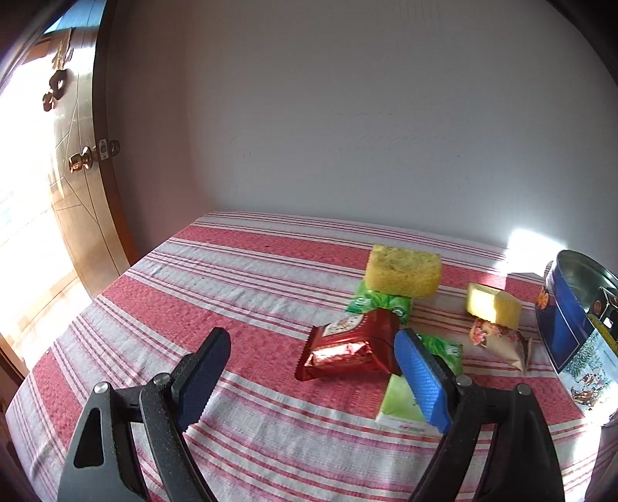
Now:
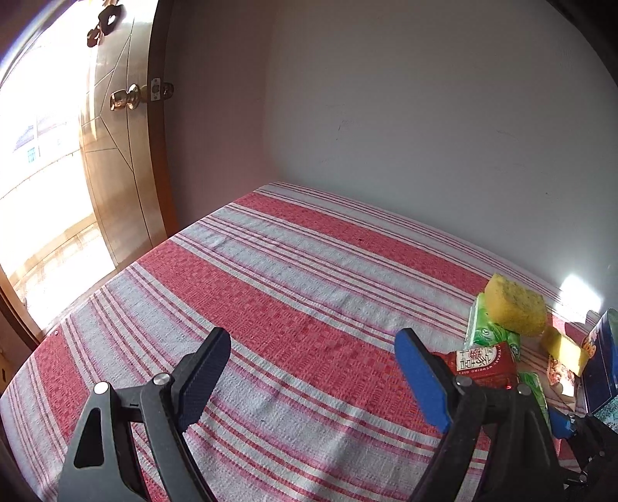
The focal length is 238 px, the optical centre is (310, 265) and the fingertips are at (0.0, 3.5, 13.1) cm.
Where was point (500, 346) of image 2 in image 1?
[371, 311]
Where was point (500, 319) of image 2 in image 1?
[374, 285]
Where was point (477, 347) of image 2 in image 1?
[348, 315]
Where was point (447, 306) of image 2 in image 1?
[340, 286]
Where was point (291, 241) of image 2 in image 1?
[209, 259]
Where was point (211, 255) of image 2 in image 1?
[151, 280]
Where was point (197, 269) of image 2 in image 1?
[140, 291]
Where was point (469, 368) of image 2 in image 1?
[332, 334]
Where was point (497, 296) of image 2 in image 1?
[371, 264]
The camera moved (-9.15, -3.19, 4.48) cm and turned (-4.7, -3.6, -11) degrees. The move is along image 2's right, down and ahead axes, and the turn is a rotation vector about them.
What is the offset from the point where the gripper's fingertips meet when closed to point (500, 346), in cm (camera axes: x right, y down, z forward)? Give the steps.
Same point in image 1: (371, 311)
Lens distortion: too large to triangulate
Estimated depth: about 12.2 cm
Right of the camera: about 13.6 cm
Down from the camera: about 5.8 cm
Offset = (right, down, depth) - fingertips = (13.6, 5.8, 12.2) - (0.0, 3.5, 13.1) = (13.6, 2.3, -0.9) cm
Would the fingertips close on that exact spot? no
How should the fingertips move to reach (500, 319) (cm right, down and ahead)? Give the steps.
Same point in image 1: (374, 285)
Lens distortion: too large to triangulate
Estimated depth: about 14.3 cm
Right of the camera: about 15.3 cm
Down from the camera: about 4.3 cm
Offset = (right, down, depth) - fingertips = (15.3, 4.3, 14.3) - (0.0, 3.5, 13.1) = (15.3, 0.8, 1.2) cm
Would the fingertips close on that exact spot? no
